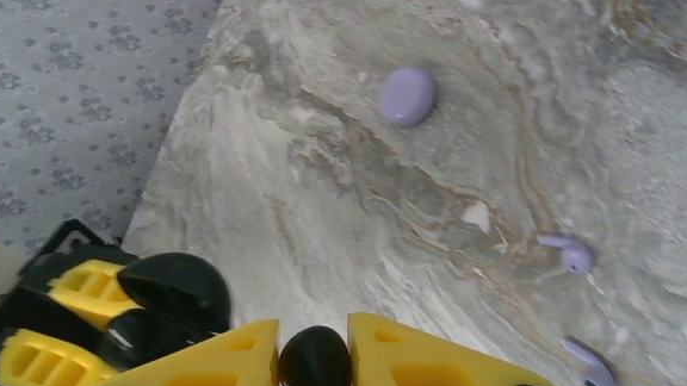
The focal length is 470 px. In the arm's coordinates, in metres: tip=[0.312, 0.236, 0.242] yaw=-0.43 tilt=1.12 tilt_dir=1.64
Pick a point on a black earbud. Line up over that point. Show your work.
Black earbud: at (316, 368)
Where the gripper would land: (314, 337)
Offset right in the image ≈ 0.004 m
Offset up in the image ≈ -0.006 m
Image right, in the arm's axes = (cos(yaw), sin(yaw)) = (cos(-0.43), sin(-0.43)) = (0.909, -0.417)
Image up, in the arm's axes = (-sin(yaw), cos(yaw)) = (0.417, 0.909)
Move = offset right * image right + offset up * image up = 0.004 * (0.909, -0.417) + (-0.006) * (0.417, 0.909) = (0.001, -0.007) m
Target = tip + move = (0.312, 0.236) + (0.001, -0.007) = (0.313, 0.229) m
Length of the move = sqrt(0.001^2 + (-0.007)^2) = 0.007 m
Already lined up (within 0.02 m)? 0.007 < 0.02, so yes
